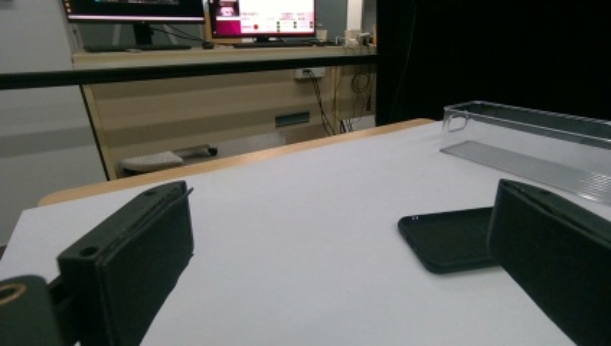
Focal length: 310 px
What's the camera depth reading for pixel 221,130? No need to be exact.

Looks like 1.5 m.

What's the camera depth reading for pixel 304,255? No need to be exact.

Looks like 0.3 m.

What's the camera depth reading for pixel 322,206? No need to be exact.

Looks like 0.4 m.

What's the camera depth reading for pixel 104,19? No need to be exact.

Looks like 1.5 m.

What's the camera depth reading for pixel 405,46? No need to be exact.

Looks like 1.4 m.

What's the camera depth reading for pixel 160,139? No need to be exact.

Looks like 1.4 m.

